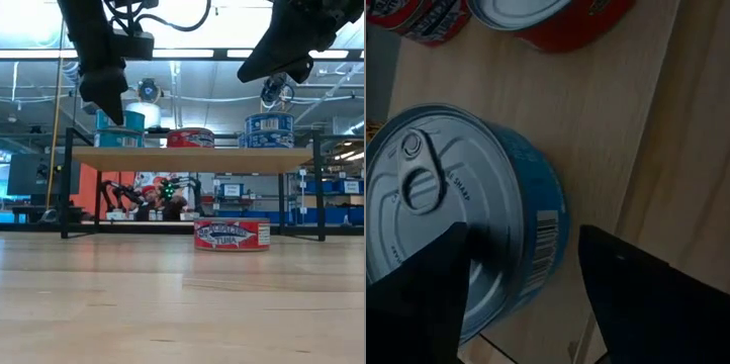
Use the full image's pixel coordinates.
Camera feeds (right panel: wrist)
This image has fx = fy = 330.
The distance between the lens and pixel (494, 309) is 4.3 in.
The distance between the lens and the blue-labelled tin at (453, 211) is 4.5 in.
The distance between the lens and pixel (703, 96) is 10.3 in.
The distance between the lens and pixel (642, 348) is 2.9 in.
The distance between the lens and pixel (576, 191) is 6.0 in.
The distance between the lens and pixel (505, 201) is 4.4 in.
